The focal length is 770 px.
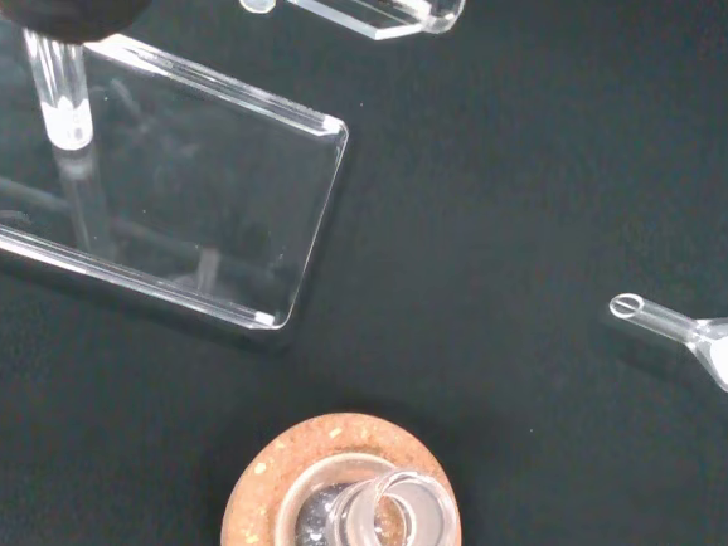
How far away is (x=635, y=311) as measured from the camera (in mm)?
330

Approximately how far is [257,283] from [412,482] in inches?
4.74

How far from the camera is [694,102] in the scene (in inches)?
15.19

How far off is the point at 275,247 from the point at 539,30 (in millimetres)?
177

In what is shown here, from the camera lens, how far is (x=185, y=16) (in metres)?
0.328

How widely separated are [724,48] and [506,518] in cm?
27.4

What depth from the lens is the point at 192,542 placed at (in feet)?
0.856

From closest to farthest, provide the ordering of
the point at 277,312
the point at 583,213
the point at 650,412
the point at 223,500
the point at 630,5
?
the point at 223,500
the point at 277,312
the point at 650,412
the point at 583,213
the point at 630,5

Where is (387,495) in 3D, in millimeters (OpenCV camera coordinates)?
(6, 60, 207)

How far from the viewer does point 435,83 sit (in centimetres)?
35.0

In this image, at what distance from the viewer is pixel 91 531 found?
0.835 ft

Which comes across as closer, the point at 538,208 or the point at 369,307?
the point at 369,307

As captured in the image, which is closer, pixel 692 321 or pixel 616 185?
pixel 692 321

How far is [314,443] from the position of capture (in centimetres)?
25.5

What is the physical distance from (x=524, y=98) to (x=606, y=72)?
5.0cm

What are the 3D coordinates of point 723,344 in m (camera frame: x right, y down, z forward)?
(0.152, 0.030, 0.326)

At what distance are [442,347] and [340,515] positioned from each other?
0.354 ft

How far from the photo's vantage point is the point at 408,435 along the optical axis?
0.265m

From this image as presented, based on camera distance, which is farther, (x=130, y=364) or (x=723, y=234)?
(x=723, y=234)

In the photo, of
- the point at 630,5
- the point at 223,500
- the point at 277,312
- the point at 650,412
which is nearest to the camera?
the point at 223,500

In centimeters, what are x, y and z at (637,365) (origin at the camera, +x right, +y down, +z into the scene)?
(11.7, 4.0, 32.8)

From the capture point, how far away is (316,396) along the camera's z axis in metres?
0.288

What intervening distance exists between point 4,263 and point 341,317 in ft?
0.401
